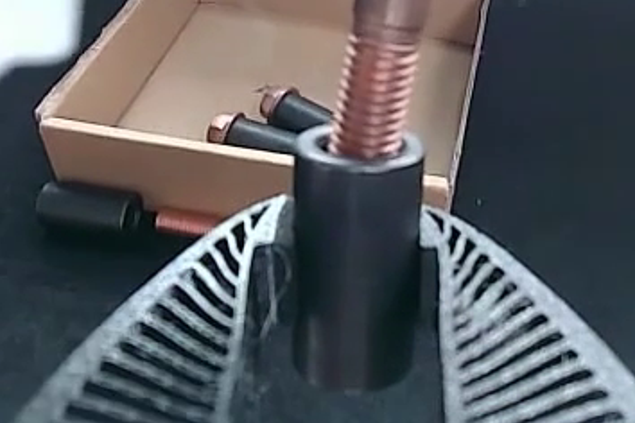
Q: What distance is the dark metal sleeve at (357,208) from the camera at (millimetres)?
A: About 113 millimetres.
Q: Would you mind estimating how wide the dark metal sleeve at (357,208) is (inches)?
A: I'd put it at 0.7 inches.
